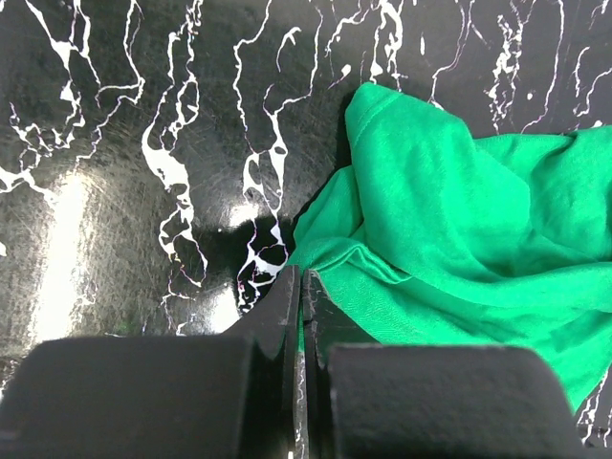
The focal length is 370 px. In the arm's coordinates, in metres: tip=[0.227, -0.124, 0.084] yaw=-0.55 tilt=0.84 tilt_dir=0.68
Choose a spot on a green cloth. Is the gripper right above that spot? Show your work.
Green cloth: at (451, 238)
Spot straight below the gripper: (257, 254)
Offset right in the picture ≈ 0.099 m
Offset up in the picture ≈ 0.013 m
Picture right, in the arm's axes = (cos(yaw), sin(yaw)) = (cos(-0.55), sin(-0.55)) = (0.853, -0.523)
Picture up, in the arm's axes = (-sin(yaw), cos(yaw)) = (0.523, 0.853)
Move = offset right × picture right + offset up × picture up = 0.099 × (0.853, -0.523) + 0.013 × (0.523, 0.853) = (0.091, -0.041) m
Target = tip + move = (0.227, -0.124) + (0.091, -0.041) = (0.318, -0.165) m
Distance to move = √(0.091² + (-0.041)²) = 0.100 m
Lined up (within 0.02 m)? 0.100 ≥ 0.02, so no
